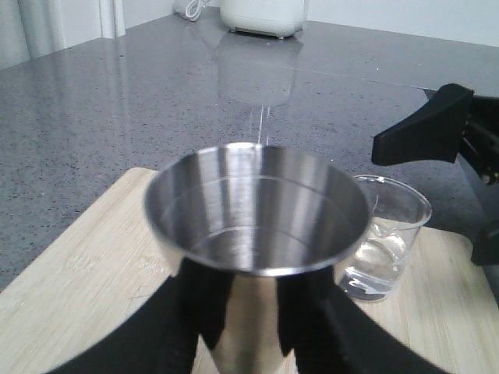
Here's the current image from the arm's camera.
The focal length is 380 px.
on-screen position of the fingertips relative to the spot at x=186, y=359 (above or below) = Above.
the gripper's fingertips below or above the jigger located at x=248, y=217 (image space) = Below.
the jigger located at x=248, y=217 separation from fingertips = 0.022 m.
